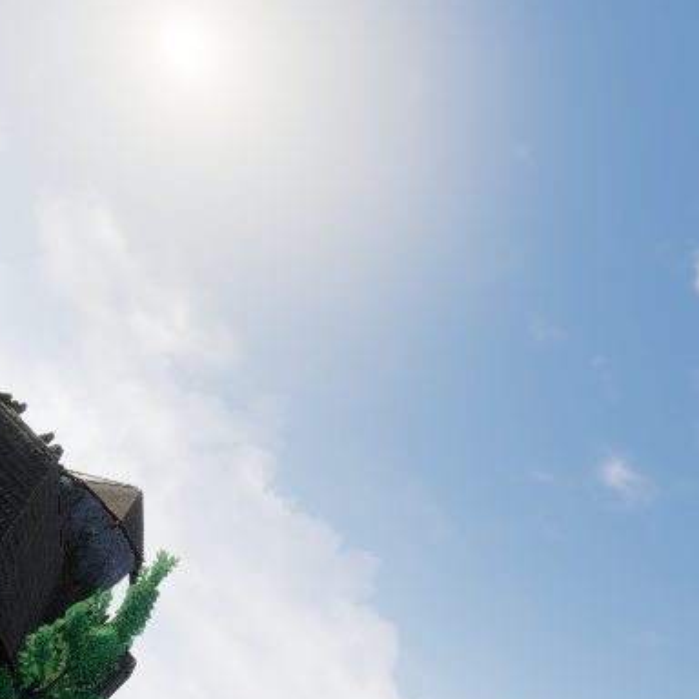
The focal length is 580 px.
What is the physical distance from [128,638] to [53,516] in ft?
16.6

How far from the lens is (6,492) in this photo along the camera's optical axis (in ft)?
47.6

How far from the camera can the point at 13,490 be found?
14.7 meters

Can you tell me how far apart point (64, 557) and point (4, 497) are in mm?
12078

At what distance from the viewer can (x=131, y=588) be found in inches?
638

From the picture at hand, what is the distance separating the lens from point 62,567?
23.6 meters

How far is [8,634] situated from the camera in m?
17.6

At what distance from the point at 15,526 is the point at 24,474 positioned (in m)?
1.45

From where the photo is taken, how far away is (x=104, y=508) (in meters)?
26.2

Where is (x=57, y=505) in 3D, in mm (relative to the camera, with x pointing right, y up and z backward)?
(-8912, -4780, -18544)

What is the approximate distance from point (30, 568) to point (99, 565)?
8.60m

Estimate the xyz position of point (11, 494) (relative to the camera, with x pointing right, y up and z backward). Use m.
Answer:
(-8.08, -3.48, -14.58)

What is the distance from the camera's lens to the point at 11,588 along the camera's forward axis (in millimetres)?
16088

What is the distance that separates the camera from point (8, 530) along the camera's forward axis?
44.9ft

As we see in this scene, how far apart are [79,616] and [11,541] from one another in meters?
2.54

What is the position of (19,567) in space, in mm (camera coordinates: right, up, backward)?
(-8762, -5808, -16189)

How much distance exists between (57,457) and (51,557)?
644 centimetres

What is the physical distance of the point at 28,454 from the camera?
1586 centimetres
